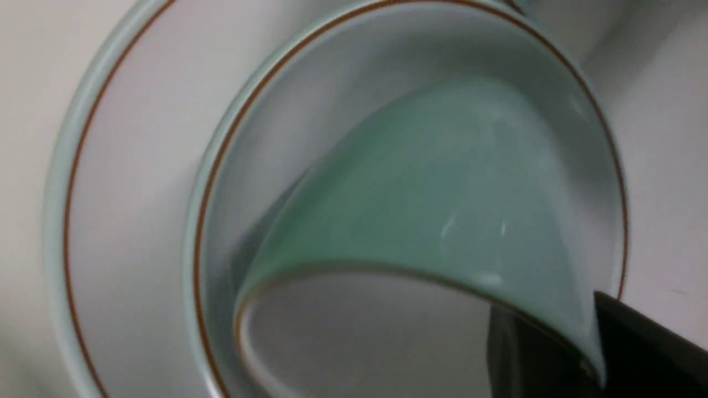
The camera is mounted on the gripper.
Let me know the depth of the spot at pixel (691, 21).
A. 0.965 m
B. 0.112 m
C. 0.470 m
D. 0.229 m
D
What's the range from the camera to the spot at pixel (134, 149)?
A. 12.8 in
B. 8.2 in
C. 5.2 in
C
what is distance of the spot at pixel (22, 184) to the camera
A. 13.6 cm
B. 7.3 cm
A
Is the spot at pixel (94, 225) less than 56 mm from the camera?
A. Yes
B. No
B
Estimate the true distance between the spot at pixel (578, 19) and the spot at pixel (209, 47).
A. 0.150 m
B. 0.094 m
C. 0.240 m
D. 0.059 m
A
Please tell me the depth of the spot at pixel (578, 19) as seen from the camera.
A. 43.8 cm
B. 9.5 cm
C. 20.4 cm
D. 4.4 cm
C
